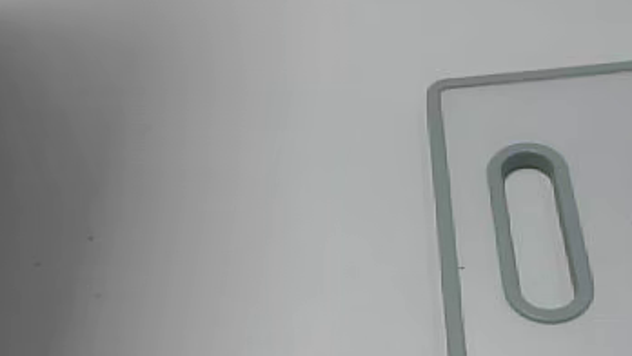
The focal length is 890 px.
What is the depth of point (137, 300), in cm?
42.1
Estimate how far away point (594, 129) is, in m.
0.458
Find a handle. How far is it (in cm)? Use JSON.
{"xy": [527, 157], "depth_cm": 45.1}
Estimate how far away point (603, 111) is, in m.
0.466
